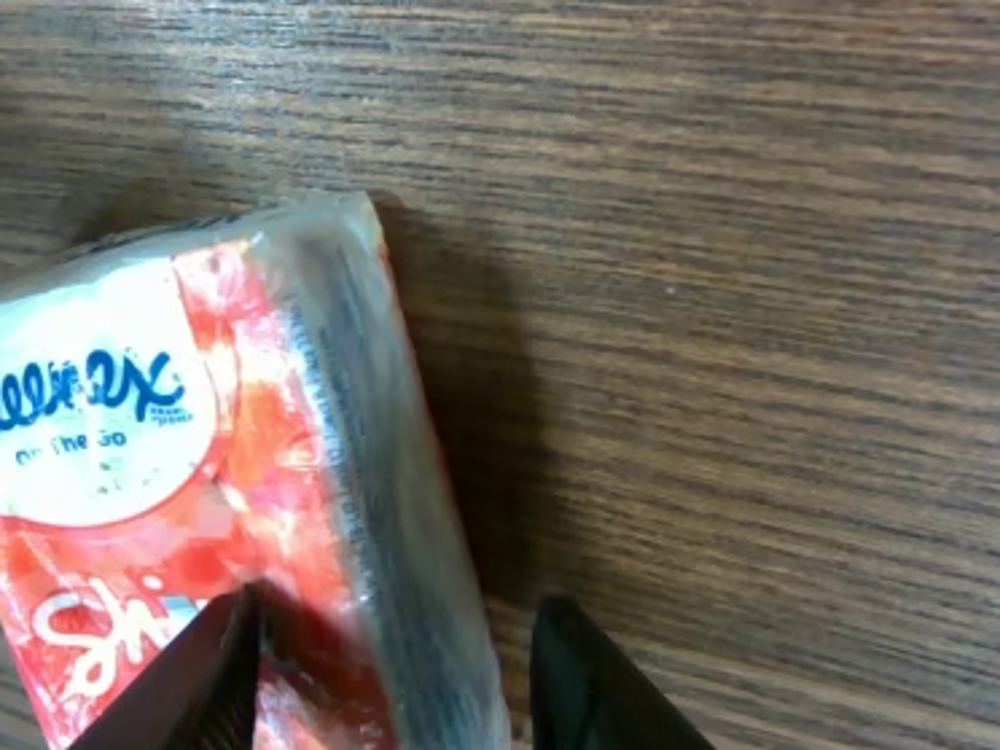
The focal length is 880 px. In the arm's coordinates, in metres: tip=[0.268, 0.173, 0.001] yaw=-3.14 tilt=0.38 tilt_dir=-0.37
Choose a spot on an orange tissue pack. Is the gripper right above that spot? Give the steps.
Orange tissue pack: pixel (162, 388)
Where the gripper would land: (392, 635)
Gap right in the picture ≈ -0.022 m
Gap up in the picture ≈ 0.028 m
Picture right, in the arm's axes = (cos(yaw), sin(yaw)) = (cos(-3.14), sin(-3.14)) = (-1.000, -0.002)
Picture up, in the arm's axes = (-sin(yaw), cos(yaw)) = (0.002, -1.000)
Move = gap right × picture right + gap up × picture up = -0.022 × (-1.000, -0.002) + 0.028 × (0.002, -1.000) = (0.022, -0.028) m
Target = tip + move = (0.268, 0.173) + (0.022, -0.028) = (0.290, 0.145) m
Length of the move = √(0.022² + (-0.028)²) = 0.036 m
Lined up (within 0.02 m)? 0.036 ≥ 0.02, so no
